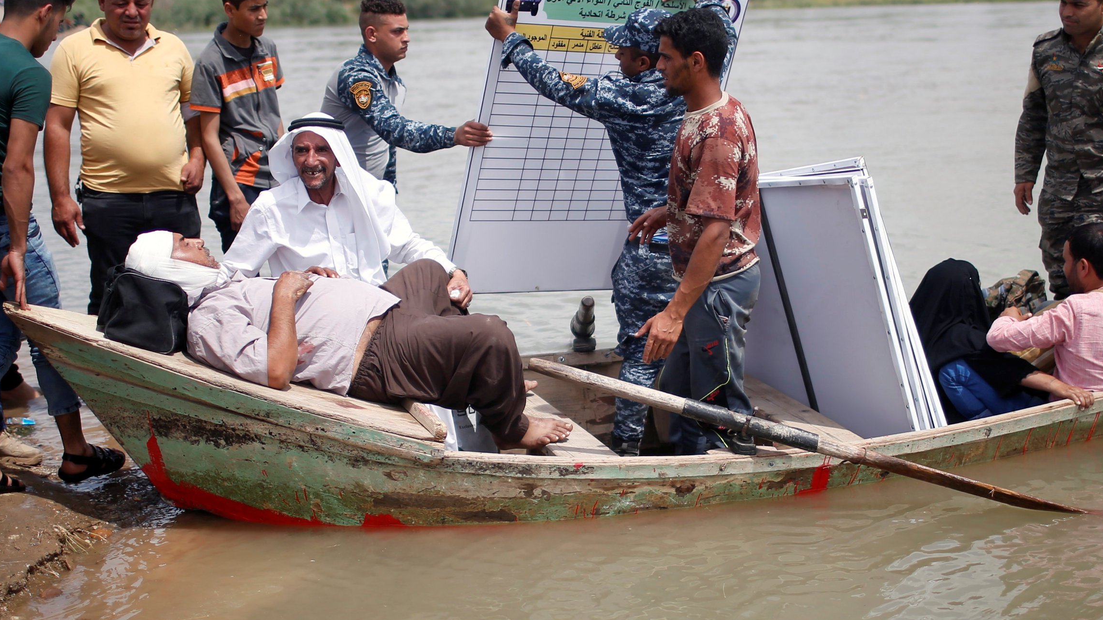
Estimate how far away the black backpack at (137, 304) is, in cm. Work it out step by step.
Opposite edges: (102, 299), (187, 322)
Actual size ≈ 30.5 cm
Size in the image = √((187 − 102)² + (322 − 299)²) = 88 px
Focal length ≈ 1090 px
Distance = focal length × actual size ÷ size in the image = 1090 × 30.5 ÷ 88 = 377.8 cm
